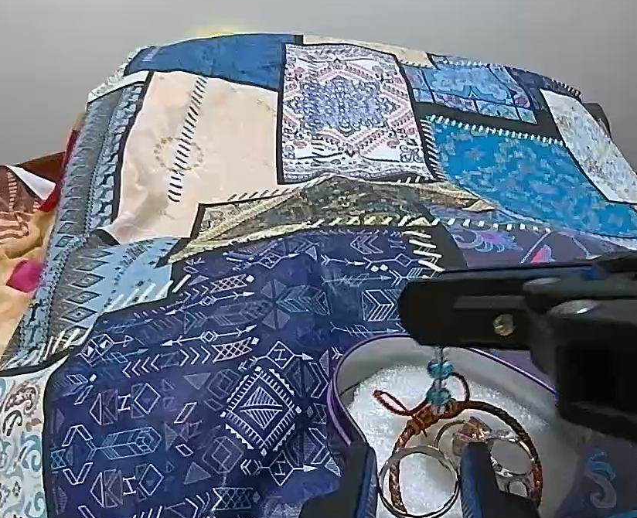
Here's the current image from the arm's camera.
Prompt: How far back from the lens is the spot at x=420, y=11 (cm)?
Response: 126.3

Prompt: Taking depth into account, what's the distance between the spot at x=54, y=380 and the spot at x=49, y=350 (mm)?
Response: 50

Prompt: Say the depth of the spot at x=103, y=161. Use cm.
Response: 43.9

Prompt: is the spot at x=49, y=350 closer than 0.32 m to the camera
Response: Yep.

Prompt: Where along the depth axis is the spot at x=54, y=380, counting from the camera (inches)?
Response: 8.0

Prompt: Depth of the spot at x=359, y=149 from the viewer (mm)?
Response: 535

